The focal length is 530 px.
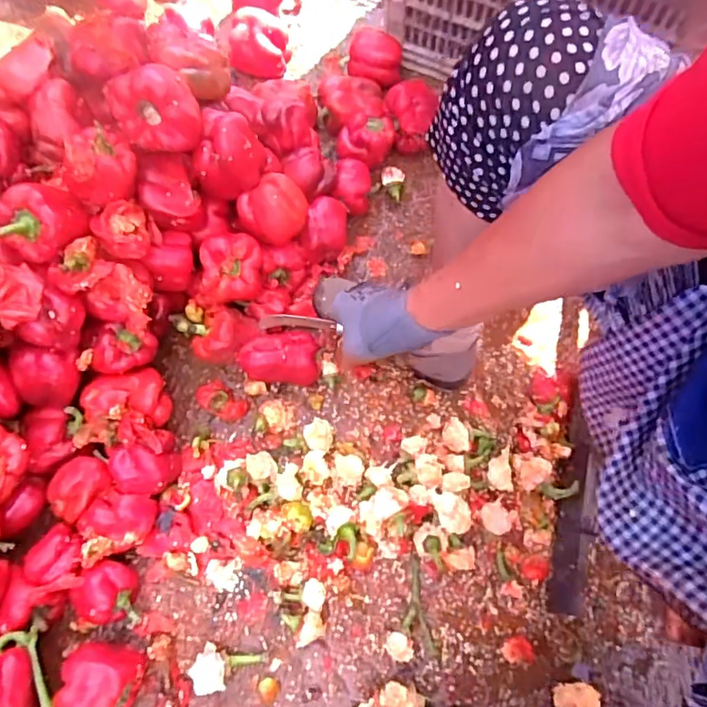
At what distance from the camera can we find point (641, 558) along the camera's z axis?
0.382m

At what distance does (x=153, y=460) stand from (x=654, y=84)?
2.032ft

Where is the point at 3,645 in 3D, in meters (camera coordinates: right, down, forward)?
(-0.372, 0.311, 0.567)

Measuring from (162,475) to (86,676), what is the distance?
219 millimetres

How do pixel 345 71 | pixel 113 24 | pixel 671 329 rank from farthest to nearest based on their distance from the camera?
1. pixel 345 71
2. pixel 113 24
3. pixel 671 329

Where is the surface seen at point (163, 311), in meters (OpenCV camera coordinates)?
(-0.255, -0.056, 0.717)

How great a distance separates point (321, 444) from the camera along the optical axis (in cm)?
69.4

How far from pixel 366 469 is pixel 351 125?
21.43 inches

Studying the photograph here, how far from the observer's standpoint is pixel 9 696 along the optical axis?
540 mm

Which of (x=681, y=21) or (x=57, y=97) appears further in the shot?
(x=681, y=21)

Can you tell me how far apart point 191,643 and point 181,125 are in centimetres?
61.1

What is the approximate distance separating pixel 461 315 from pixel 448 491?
1.073 ft

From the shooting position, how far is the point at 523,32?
0.352 metres

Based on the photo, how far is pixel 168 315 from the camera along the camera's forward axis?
0.718m

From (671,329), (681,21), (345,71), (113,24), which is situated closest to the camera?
(671,329)

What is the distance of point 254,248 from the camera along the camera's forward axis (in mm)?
708

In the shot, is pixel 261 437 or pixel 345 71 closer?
pixel 261 437

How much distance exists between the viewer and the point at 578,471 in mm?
689

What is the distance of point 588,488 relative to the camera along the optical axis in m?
0.680

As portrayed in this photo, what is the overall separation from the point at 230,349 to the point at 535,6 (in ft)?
1.659

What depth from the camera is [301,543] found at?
0.668 metres

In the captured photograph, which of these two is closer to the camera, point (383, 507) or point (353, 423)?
point (383, 507)

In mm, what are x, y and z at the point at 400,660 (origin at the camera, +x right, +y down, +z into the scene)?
(56, 359, 624)
